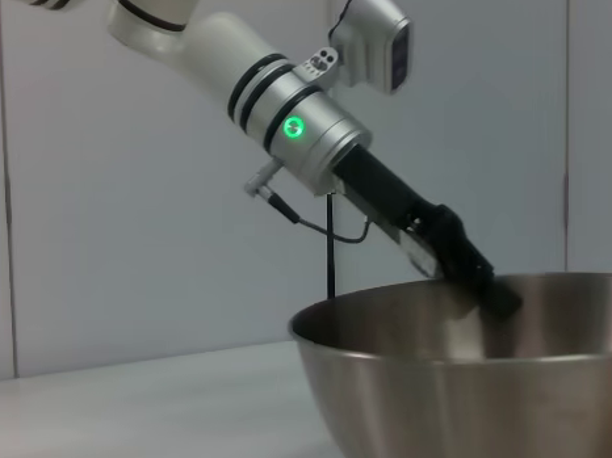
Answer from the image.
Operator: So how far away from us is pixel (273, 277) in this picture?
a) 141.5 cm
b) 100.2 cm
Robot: b)
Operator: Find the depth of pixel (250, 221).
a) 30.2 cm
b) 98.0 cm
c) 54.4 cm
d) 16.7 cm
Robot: b)
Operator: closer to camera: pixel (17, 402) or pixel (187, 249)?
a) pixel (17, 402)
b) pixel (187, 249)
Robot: a)
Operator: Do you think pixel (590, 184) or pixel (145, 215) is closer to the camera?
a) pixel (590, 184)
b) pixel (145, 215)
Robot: a)
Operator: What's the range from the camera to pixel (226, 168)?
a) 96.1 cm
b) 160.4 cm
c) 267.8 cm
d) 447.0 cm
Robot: a)
